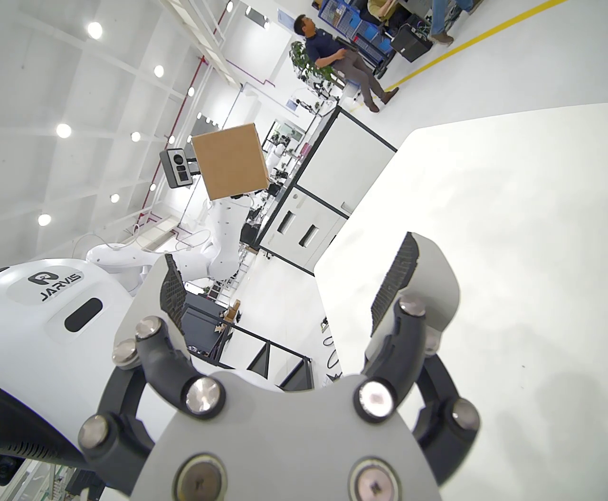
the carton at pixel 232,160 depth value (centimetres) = 30.0
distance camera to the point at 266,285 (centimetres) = 400.6
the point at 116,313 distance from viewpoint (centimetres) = 36.6
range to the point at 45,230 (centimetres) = 350.3
